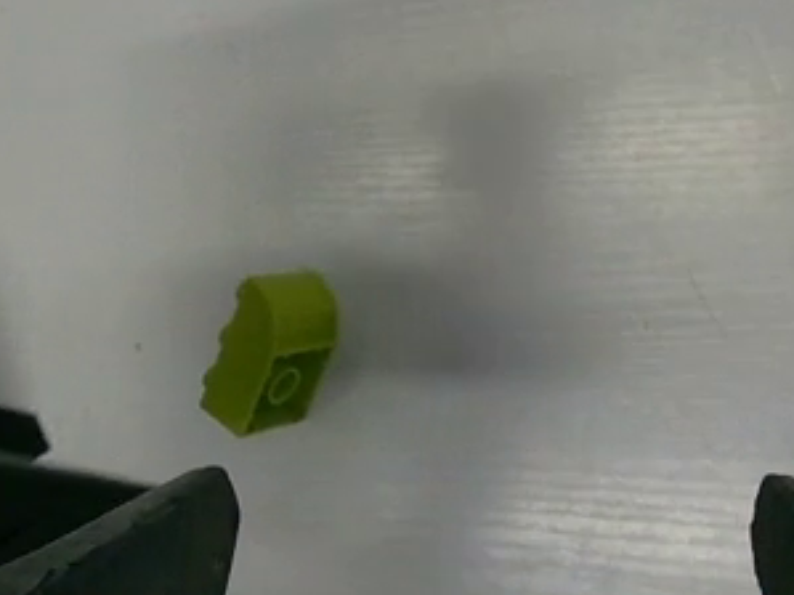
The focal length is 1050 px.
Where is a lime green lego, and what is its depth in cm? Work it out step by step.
Location: (282, 333)
Opposite edges: (243, 433), (303, 271)
Size in the image = √((303 − 243)² + (433 − 271)²) = 173 px
Physical size ≈ 5.5 cm
Distance from the camera = focal length × physical size / size in the image = 1050 × 5.5 / 173 = 33.4 cm
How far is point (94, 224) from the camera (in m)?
0.381
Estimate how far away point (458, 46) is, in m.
0.306
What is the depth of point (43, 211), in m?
0.392
